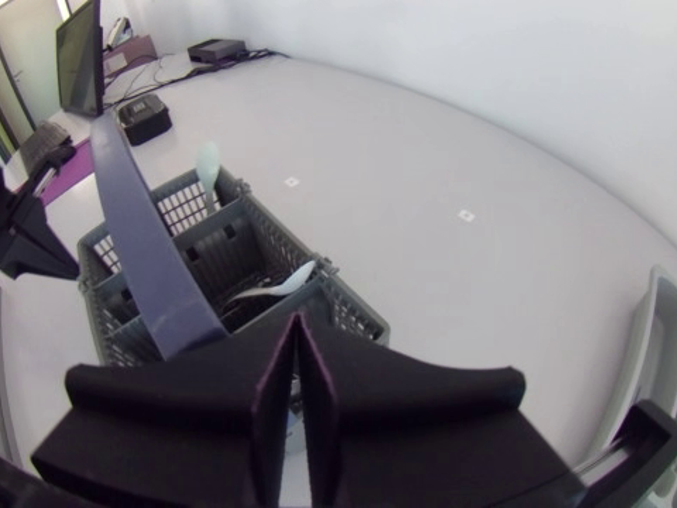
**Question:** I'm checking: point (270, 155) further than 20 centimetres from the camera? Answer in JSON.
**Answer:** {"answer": true}

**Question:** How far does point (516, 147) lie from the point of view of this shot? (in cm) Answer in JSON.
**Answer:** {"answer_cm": 47.2}

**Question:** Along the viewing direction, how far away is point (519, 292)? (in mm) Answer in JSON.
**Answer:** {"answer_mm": 303}

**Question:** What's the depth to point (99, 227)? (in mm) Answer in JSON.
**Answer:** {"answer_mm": 220}

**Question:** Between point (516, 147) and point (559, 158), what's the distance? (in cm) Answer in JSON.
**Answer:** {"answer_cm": 9.2}

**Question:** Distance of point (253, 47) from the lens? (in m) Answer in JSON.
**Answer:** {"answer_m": 0.908}

